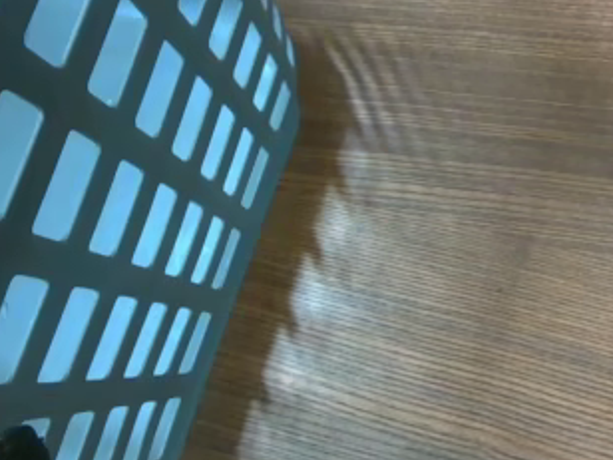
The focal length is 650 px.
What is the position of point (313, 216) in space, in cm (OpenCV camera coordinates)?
(0.4, -0.7, 32.9)

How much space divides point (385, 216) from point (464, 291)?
0.05 meters

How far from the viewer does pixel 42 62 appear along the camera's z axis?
171 millimetres

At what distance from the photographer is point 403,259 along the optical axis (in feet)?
1.01

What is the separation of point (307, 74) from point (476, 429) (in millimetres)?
200

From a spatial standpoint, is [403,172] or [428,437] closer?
[428,437]

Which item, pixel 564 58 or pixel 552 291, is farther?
pixel 564 58

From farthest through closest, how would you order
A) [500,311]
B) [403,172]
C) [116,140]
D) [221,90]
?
[403,172] > [500,311] > [221,90] > [116,140]

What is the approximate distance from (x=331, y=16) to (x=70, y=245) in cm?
21.4

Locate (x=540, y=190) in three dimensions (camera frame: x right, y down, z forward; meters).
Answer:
(0.110, -0.019, 0.293)

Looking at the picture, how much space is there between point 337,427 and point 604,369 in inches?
4.83

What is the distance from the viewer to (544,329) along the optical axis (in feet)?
0.91

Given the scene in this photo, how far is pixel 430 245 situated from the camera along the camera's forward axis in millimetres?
305

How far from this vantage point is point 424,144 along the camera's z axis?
1.044 ft

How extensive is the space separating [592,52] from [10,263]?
265 mm

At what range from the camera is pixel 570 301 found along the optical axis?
27.6 cm

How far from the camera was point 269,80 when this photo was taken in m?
0.31

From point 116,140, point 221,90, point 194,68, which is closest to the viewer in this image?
point 116,140

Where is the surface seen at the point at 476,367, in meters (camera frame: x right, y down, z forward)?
(0.077, 0.062, 0.284)

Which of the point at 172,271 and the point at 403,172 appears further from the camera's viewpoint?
the point at 403,172

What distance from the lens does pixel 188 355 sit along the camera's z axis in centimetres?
29.1

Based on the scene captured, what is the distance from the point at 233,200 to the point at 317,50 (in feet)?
0.35

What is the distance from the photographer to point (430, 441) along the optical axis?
28.3 cm
